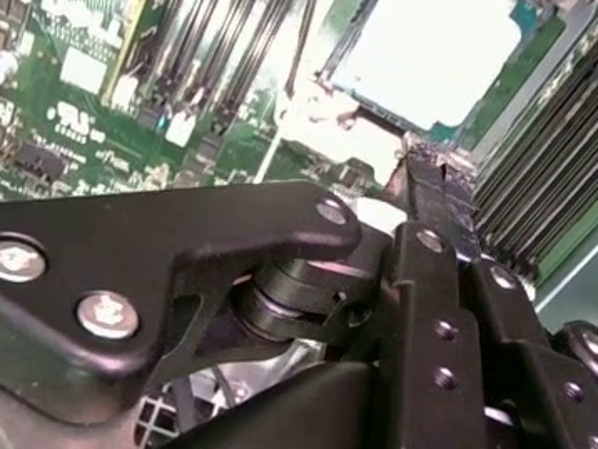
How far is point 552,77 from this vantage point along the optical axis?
20.7cm

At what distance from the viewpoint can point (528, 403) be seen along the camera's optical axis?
0.09 meters

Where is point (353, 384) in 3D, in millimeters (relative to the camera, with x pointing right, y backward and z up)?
(7, -84, -20)

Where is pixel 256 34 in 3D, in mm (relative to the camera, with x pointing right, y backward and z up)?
(-13, -213, 60)

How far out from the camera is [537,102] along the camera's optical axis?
213 millimetres

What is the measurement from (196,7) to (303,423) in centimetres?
16.4

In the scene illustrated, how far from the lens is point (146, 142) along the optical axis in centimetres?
24.3

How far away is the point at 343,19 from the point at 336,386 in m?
0.15

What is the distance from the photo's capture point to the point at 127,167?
0.25 metres

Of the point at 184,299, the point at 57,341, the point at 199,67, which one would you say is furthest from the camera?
the point at 199,67

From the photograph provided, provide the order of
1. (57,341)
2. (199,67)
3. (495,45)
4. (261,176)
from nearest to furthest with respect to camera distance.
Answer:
(57,341), (495,45), (199,67), (261,176)

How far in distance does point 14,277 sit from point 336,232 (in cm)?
5.2

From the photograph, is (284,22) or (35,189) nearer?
(284,22)

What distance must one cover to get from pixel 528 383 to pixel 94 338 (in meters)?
0.06

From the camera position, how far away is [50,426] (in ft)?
0.23

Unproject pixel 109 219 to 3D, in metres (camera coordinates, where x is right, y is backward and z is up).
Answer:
(-0.024, -0.087, 0.001)

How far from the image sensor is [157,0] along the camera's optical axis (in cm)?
19.4

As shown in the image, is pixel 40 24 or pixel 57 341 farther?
pixel 40 24

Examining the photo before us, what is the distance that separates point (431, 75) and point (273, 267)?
12.1 centimetres

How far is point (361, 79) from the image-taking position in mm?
211

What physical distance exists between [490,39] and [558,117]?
3.9 centimetres

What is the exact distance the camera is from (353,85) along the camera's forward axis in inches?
8.39

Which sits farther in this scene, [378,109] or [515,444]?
[378,109]
